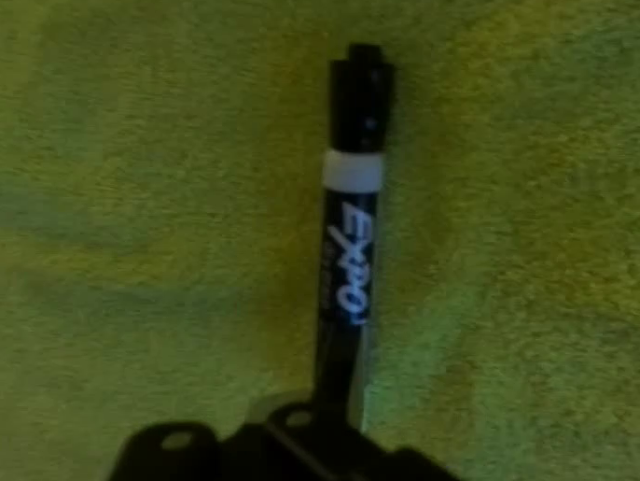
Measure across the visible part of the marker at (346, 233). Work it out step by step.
True size ≈ 1.6 cm
Edge pixels: (322, 232), (377, 236)
Size in the image = √((377 - 322)² + (236 - 232)²) = 55 px
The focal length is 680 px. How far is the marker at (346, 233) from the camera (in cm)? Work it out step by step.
Distance = focal length × true size / size in the image = 680 × 1.6 / 55 = 19.8 cm
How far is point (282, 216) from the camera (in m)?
0.218
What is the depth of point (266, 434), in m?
0.111
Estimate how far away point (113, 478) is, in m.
0.099
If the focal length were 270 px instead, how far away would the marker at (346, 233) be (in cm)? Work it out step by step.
Distance = focal length × true size / size in the image = 270 × 1.6 / 55 = 7.9 cm
